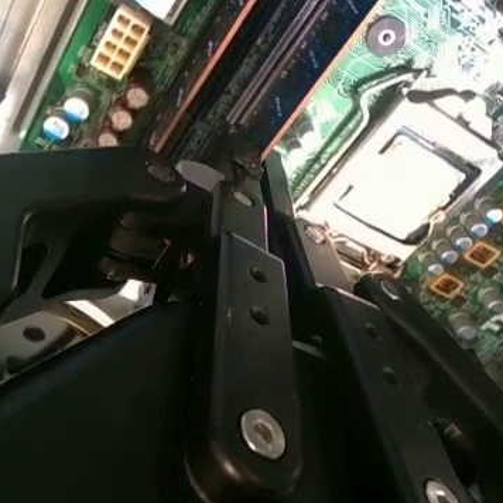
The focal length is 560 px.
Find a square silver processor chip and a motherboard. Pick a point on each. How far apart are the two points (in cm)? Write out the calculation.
Square silver processor chip: pixel (417, 167), depth ≈ 18.7 cm
Motherboard: pixel (424, 26), depth ≈ 16.5 cm
Difference across the image ≈ 4.1 cm
Depth difference = 18.7 − 16.5 = 2.2 cm
Distance = √(difference across the image² + depth difference²) = √(4.1² + 2.2²) = 4.7 cm
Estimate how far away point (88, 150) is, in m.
0.11
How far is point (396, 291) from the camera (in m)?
0.12
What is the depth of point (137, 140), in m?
0.17
